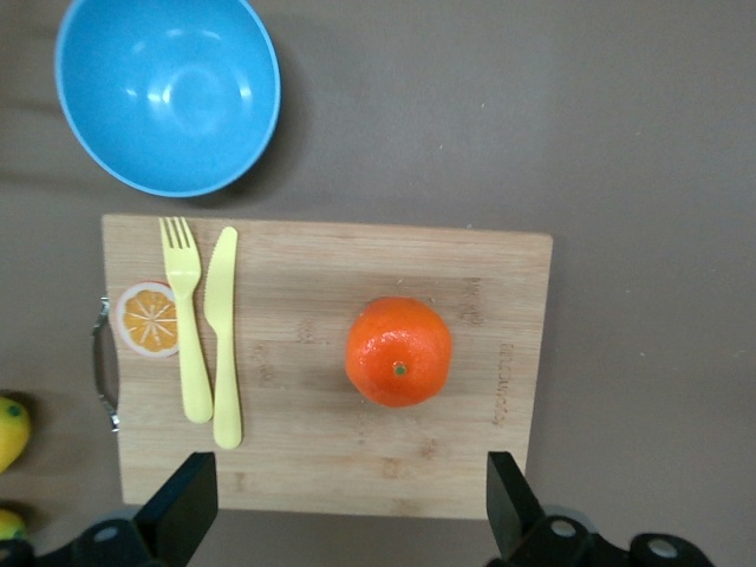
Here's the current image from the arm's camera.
TCP lateral offset to the orange = 22 millimetres to the right.
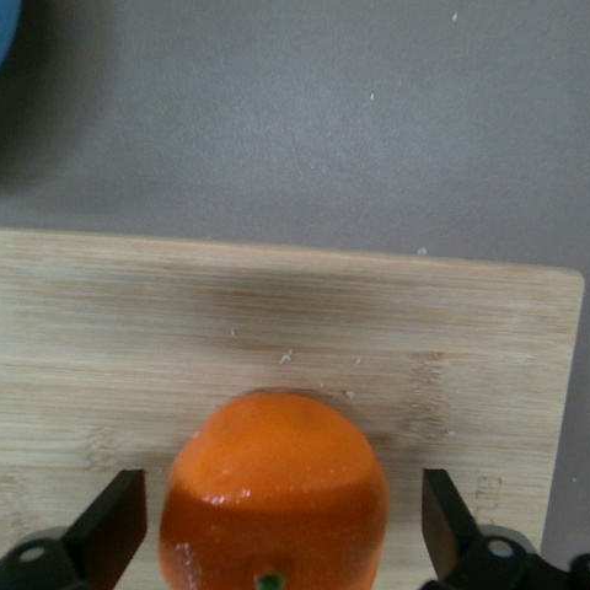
TCP lateral offset to the board at [103, 346] = 68 millimetres to the left.
